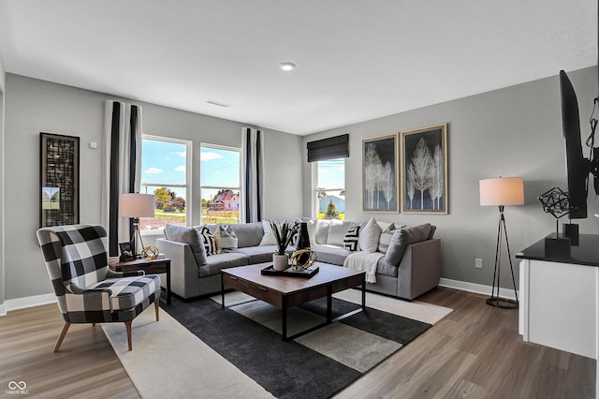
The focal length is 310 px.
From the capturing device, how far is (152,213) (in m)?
3.72

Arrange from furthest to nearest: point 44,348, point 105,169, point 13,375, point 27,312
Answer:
point 105,169 > point 27,312 > point 44,348 > point 13,375

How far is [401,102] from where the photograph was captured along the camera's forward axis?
14.3 ft

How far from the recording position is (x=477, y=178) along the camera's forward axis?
13.3 ft

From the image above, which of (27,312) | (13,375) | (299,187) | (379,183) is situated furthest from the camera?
(299,187)

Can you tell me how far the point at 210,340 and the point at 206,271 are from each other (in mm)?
1232

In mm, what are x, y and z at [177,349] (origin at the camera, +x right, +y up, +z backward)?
(-966, -1188, -2428)

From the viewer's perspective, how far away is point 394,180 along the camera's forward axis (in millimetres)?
4906

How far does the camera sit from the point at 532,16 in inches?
91.8

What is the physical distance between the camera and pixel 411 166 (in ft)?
15.4

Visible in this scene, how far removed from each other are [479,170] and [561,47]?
1.59 meters

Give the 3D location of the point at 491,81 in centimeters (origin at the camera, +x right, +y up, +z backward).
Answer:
(227, 138, -362)

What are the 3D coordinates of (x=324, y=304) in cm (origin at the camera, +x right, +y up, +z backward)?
(28, -119, -348)

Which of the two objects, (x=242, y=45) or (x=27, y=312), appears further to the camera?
(x=27, y=312)

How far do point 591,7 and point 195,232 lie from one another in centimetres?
406

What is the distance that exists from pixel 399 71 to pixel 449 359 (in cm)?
278

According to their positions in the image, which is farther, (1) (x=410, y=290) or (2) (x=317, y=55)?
(1) (x=410, y=290)

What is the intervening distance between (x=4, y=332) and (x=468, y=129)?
18.2 ft

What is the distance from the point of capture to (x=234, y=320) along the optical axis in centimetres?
300

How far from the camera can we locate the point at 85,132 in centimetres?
391

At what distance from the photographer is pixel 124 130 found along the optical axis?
13.6ft

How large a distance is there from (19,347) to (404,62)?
428cm

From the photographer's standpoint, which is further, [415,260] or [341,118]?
[341,118]
